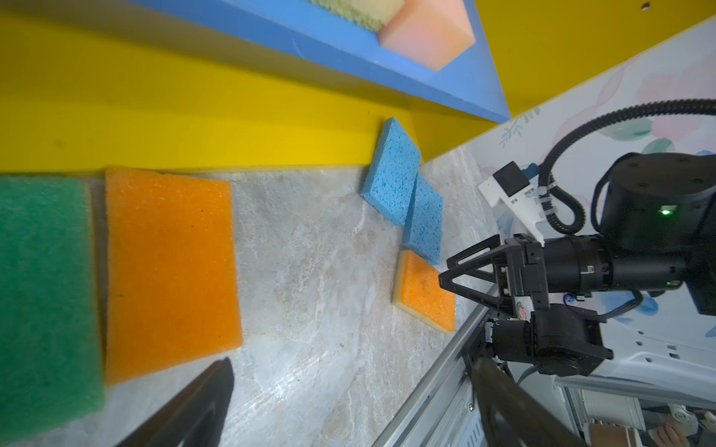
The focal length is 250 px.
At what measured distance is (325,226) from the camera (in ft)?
0.89

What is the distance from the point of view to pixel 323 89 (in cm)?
29.8

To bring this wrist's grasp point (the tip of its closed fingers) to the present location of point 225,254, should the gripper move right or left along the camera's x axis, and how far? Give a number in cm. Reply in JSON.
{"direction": "left", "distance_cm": 9.1}

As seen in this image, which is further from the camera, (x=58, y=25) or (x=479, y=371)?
(x=58, y=25)

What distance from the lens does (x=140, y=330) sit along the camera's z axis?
5.62 inches

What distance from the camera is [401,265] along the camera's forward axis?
329 mm

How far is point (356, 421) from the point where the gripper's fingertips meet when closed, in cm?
19.5

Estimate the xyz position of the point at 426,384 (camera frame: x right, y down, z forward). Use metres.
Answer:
(0.098, 0.189, 0.326)

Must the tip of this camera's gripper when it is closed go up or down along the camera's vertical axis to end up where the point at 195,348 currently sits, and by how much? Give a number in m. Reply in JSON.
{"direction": "down", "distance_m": 0.019}

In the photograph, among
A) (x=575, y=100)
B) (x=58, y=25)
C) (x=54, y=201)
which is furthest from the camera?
(x=575, y=100)

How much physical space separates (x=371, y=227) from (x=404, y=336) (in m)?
0.13

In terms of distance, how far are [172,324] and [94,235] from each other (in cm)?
6.5

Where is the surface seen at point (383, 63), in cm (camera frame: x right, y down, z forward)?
(1.8, -9.0, 14.4)

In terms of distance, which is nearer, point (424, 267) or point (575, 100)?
point (424, 267)

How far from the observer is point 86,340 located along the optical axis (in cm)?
12.9

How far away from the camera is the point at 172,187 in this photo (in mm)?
168

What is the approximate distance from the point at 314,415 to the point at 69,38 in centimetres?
30.5

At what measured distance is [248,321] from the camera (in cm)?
19.9

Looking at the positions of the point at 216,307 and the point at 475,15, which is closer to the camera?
the point at 216,307

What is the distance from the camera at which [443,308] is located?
0.35m

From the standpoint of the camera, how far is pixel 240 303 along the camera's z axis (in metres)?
0.20

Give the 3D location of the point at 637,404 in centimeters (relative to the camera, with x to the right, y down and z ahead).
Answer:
(84.5, 48.3, 73.9)

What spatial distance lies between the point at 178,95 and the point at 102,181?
79 millimetres

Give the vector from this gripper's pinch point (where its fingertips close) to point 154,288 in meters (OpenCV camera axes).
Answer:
(-0.118, -0.018, 0.056)

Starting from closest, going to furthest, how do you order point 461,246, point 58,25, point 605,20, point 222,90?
point 58,25 → point 222,90 → point 605,20 → point 461,246

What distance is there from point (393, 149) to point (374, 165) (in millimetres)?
42
